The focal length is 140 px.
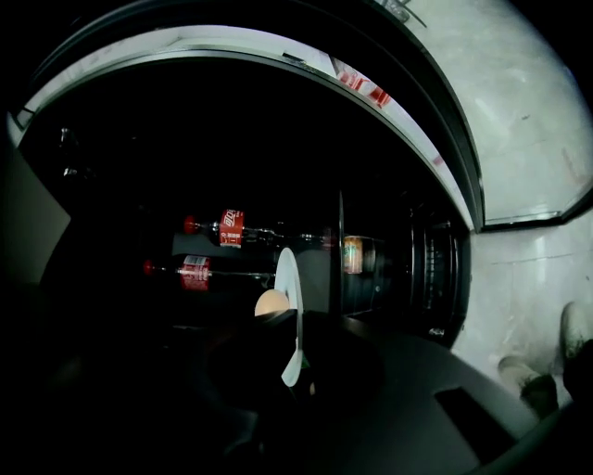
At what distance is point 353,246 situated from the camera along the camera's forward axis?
40.5 centimetres

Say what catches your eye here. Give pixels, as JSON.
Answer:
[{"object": "plate", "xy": [289, 279]}]

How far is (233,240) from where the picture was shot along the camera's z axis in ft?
0.655

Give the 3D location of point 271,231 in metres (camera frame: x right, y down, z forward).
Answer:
(-0.046, -0.015, 0.227)

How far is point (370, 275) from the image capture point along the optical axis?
453 millimetres

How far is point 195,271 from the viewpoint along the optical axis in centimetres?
19.1

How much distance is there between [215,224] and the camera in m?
0.190

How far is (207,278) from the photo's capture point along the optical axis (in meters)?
0.197

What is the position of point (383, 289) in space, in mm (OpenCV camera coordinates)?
(320, 187, 475)

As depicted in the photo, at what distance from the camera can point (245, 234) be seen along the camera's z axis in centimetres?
20.7

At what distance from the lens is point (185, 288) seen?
0.609 ft
